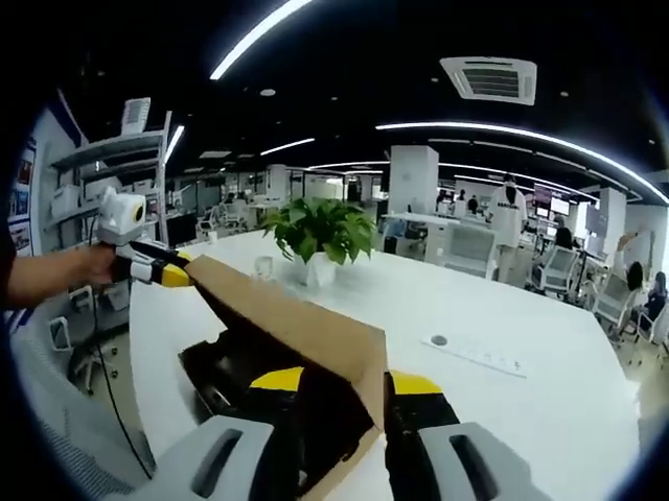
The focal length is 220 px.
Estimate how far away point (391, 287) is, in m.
0.771
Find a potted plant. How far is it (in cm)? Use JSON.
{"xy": [326, 232], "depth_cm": 65.9}
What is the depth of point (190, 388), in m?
0.289
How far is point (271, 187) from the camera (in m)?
5.889
